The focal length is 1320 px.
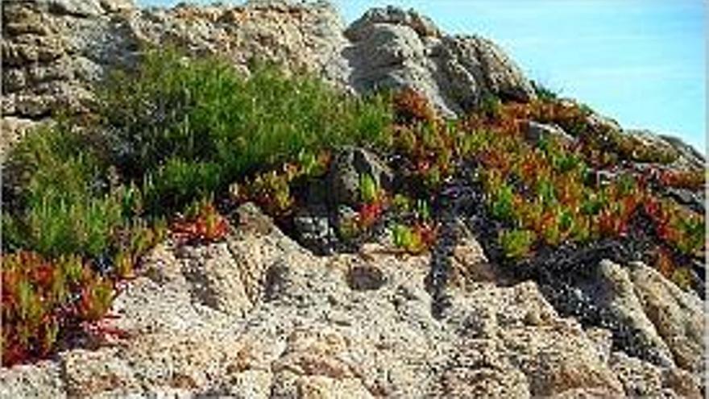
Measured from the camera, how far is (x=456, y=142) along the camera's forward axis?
1488 centimetres

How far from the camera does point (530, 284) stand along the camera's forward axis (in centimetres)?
1112

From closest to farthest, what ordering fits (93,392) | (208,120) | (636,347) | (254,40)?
(93,392) < (636,347) < (208,120) < (254,40)

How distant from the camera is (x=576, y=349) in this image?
9844 millimetres

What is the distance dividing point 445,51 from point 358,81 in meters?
1.88

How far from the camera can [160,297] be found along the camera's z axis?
1027 cm

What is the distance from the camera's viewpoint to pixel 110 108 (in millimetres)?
14375

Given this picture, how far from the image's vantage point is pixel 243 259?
1103 cm

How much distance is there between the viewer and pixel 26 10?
16.9 meters

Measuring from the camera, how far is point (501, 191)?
12633mm

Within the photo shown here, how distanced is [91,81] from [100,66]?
20.7 inches

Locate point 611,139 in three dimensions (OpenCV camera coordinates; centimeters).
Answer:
(372, -88, 1920)

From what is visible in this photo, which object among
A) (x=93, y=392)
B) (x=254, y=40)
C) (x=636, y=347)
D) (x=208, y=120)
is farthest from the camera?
(x=254, y=40)

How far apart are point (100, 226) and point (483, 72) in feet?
34.2

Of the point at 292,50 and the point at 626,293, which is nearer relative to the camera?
the point at 626,293

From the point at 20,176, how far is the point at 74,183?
973 mm

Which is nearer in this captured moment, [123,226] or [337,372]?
[337,372]

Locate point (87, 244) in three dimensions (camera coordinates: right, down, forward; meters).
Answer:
(-2.16, 0.37, 10.72)

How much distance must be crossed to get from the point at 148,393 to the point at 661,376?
3928mm

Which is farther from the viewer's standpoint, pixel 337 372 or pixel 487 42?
pixel 487 42

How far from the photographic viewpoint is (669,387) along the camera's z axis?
32.9ft

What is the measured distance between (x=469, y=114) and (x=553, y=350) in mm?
9825

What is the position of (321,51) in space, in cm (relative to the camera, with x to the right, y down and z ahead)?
(-49, -223, 1989)
